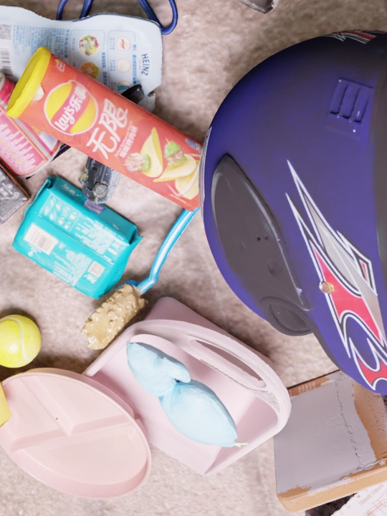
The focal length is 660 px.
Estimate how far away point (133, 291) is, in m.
0.720
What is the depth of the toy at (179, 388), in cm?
68.9
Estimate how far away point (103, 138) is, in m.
0.613
